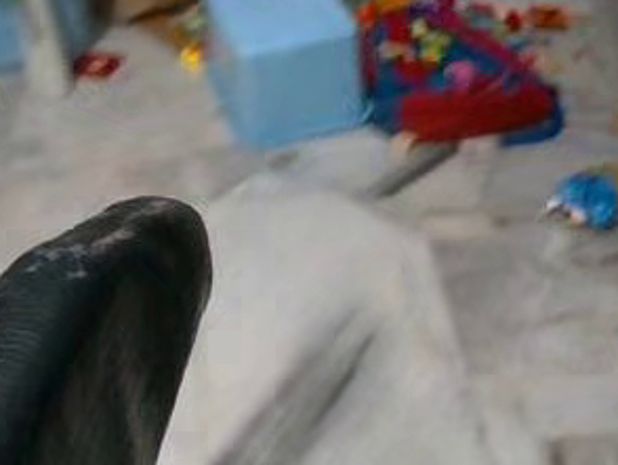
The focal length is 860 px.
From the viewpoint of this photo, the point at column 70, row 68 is 57.8 inches away.
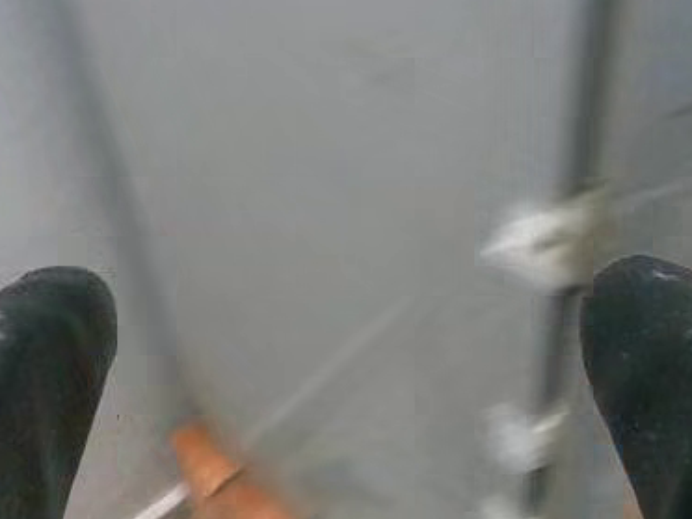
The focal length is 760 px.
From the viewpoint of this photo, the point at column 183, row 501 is 35.3 inches away.
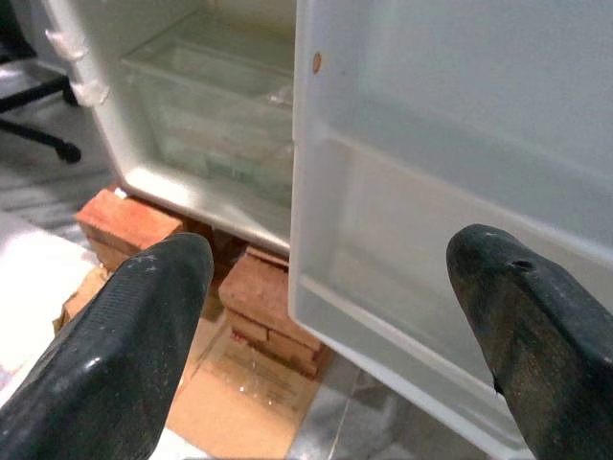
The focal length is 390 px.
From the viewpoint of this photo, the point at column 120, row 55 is 25.3 inches away.
